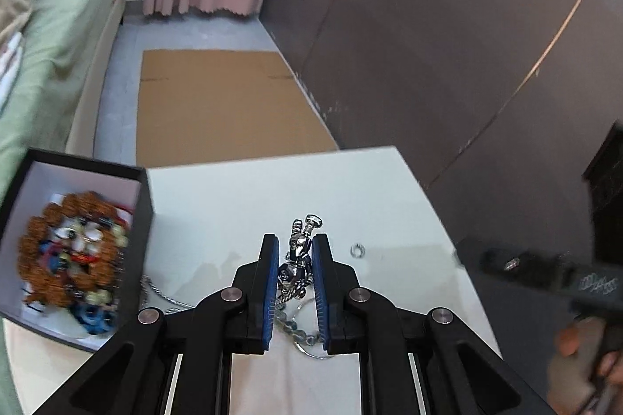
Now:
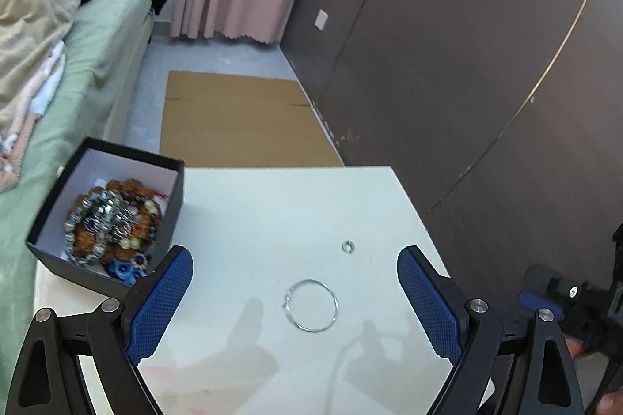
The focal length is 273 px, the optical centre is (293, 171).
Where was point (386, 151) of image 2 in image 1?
[380, 122]
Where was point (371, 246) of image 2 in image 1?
[383, 247]
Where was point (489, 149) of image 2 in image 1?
[491, 121]
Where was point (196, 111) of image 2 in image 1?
[174, 91]
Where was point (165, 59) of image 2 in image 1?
[139, 39]
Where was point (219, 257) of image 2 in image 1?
[206, 281]
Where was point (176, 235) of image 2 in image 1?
[151, 259]
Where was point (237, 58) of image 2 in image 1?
[215, 31]
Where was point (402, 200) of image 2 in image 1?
[411, 185]
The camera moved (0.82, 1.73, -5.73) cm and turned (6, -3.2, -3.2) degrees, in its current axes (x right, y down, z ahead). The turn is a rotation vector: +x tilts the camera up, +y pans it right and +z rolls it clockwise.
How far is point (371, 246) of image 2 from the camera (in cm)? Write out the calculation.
Match in image 1: (383, 247)
Lens distortion: too large to triangulate
Depth: about 29.1 cm
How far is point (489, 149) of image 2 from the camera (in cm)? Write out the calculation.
Match in image 1: (491, 121)
Lens distortion: too large to triangulate
Depth: about 53.2 cm
